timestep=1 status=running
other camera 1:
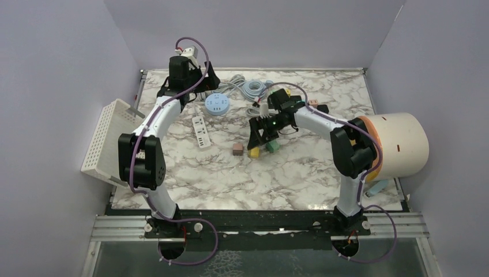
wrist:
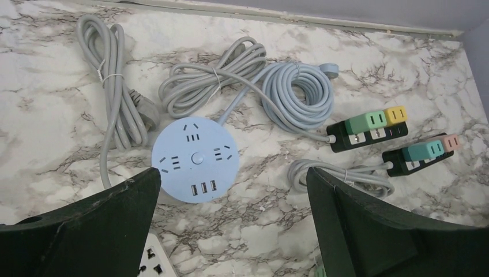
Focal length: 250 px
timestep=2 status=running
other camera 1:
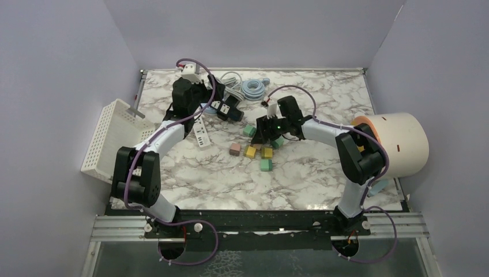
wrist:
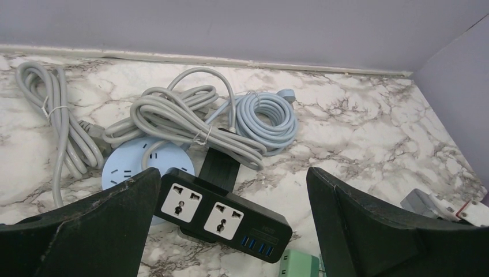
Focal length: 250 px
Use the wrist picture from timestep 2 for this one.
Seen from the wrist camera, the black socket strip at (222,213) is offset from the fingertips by 2cm left.
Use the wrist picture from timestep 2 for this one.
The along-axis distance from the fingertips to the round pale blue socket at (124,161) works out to 10cm.
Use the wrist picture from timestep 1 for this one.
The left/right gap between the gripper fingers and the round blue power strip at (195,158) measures 6cm left.
